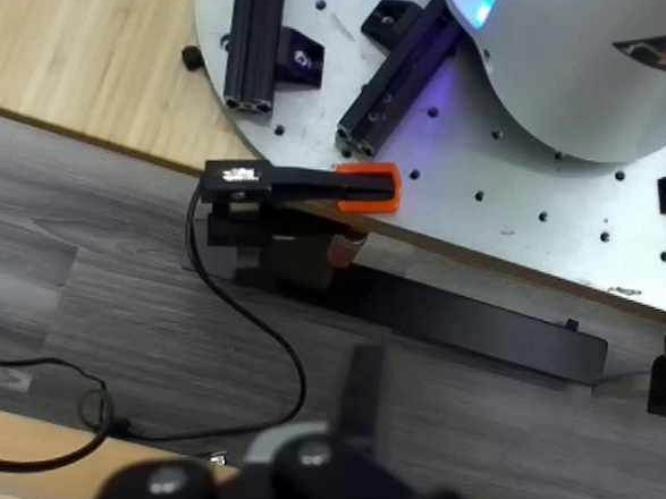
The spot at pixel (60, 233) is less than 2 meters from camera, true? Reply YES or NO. YES
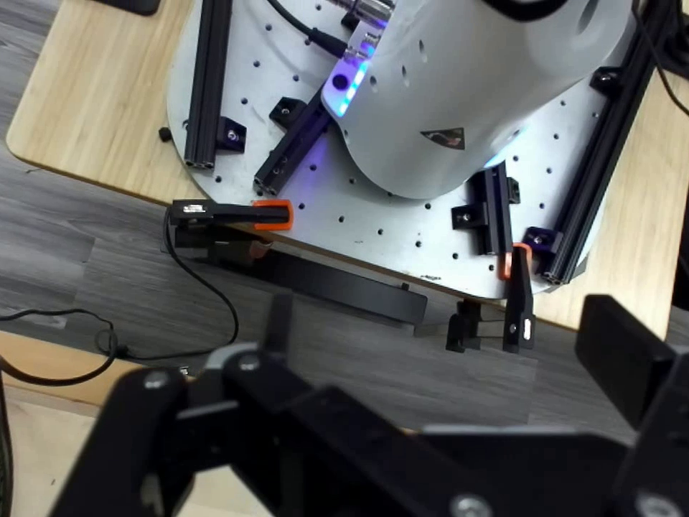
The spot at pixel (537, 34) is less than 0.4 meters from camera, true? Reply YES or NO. YES
